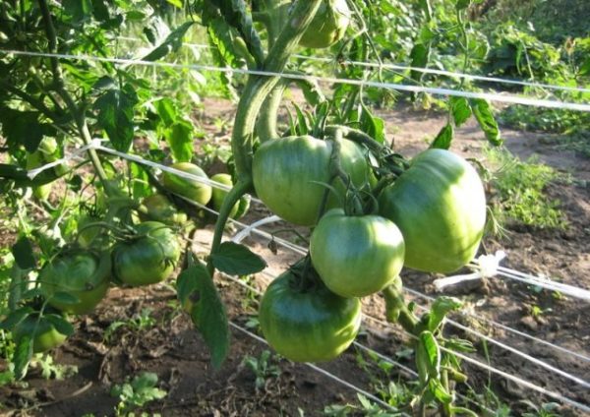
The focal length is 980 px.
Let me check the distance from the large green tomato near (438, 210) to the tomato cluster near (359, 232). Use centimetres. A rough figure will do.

7cm

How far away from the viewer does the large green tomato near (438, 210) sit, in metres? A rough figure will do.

0.74m

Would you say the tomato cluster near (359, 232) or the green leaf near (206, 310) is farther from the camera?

The green leaf

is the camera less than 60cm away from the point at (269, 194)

No

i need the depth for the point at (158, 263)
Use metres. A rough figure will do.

1.09m

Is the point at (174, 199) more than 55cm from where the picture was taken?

Yes

